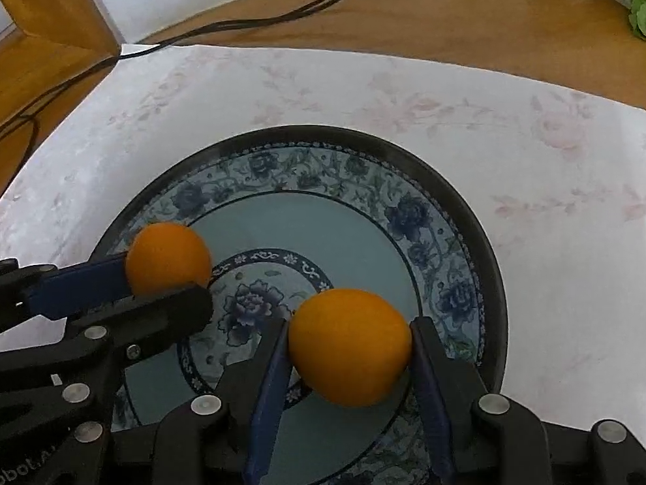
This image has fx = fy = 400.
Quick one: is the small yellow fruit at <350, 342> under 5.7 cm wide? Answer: Yes.
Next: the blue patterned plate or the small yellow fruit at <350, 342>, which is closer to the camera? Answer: Pretty sure it's the small yellow fruit.
